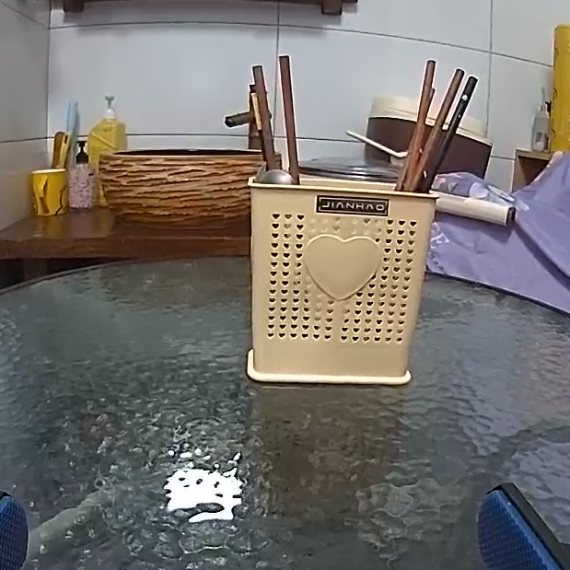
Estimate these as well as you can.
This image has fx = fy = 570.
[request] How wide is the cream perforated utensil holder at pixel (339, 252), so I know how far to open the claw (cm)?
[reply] 13.0 centimetres
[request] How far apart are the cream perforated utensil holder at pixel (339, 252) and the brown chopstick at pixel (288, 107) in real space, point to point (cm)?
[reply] 11.3 centimetres
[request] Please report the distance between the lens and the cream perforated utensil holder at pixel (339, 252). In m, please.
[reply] 0.410 metres
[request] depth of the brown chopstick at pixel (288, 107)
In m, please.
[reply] 0.386 metres
